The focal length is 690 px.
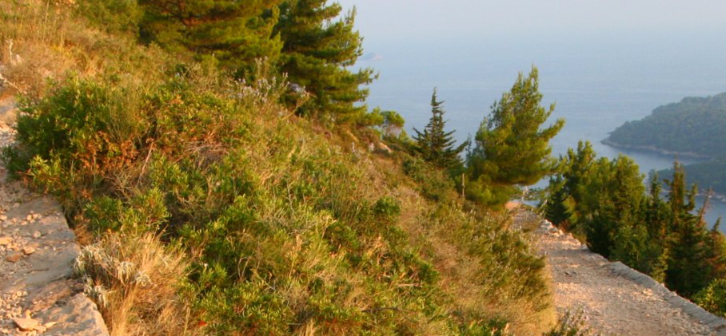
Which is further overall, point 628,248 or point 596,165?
point 596,165

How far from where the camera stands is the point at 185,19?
1624cm

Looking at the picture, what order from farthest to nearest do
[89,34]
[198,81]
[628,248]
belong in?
[628,248]
[89,34]
[198,81]

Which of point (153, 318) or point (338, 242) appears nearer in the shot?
point (153, 318)

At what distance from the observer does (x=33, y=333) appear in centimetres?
327

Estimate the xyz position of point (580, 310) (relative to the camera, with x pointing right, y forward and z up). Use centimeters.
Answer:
(205, 649, -133)

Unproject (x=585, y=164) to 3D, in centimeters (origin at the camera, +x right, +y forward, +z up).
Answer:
(961, 2958, 17)

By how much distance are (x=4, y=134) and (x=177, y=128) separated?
193 centimetres

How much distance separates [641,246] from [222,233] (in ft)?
57.0

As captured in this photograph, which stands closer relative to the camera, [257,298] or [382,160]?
[257,298]

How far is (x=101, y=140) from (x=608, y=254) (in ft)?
62.5

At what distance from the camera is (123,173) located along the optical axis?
16.2 feet

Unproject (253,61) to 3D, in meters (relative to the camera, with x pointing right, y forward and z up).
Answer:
(-2.71, 16.95, 2.66)

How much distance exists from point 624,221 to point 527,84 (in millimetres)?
5714

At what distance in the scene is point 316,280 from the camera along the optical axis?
13.7 ft

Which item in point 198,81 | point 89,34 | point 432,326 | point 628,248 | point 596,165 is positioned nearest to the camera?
point 432,326

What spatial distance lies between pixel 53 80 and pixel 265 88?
2337 mm

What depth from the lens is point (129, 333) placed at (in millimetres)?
3323

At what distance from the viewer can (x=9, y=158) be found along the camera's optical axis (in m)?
5.35

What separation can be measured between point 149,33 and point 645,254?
46.4ft

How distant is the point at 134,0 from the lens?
619 inches

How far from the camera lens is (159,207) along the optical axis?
14.1 ft

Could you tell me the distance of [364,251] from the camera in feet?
17.1
